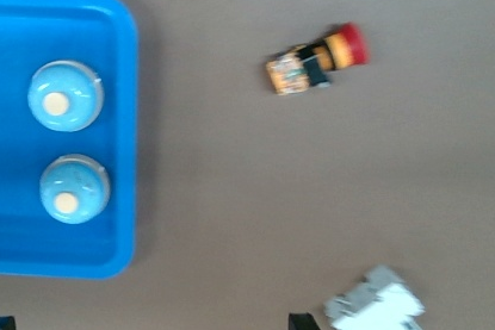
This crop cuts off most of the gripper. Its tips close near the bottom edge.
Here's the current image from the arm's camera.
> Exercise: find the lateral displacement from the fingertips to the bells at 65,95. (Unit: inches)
3 in left.
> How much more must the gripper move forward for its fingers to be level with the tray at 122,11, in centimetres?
I'd say 22 cm.
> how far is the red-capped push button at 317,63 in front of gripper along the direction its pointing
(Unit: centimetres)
Around 23 cm forward.
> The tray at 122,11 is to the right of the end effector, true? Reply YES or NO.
NO.
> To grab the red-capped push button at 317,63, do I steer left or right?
From what I can see, right.
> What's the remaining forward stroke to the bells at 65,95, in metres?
Roughly 0.23 m.
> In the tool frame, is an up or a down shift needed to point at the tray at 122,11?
You'd move up.
